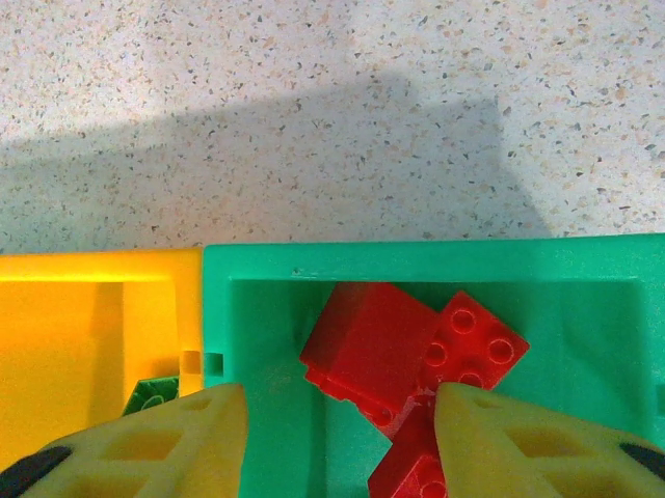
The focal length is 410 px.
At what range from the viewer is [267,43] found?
20.7cm

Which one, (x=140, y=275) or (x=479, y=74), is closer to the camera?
(x=140, y=275)

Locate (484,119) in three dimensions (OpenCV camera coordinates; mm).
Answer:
(64, -57, 172)

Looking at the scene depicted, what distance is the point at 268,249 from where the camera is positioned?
114 millimetres

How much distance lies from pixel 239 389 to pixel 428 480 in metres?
0.083

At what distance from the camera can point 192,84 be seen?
221 millimetres

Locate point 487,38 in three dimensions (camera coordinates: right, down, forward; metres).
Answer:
(0.066, -0.092, 0.172)

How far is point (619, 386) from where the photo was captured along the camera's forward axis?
10.2 cm

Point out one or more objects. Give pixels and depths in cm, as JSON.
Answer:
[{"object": "red legos", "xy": [416, 354], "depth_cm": 14.3}, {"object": "yellow bin", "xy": [95, 268], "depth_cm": 13.7}]

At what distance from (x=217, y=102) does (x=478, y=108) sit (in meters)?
0.132

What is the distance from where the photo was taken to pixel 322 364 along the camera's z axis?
140mm

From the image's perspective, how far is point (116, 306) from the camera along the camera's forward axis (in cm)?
22.1

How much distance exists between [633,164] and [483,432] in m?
0.141

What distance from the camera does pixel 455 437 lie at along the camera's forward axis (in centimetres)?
7.9

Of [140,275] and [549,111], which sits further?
[549,111]

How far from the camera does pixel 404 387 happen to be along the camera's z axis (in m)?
0.140

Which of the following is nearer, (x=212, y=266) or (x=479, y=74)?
(x=212, y=266)

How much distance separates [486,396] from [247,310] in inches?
2.89
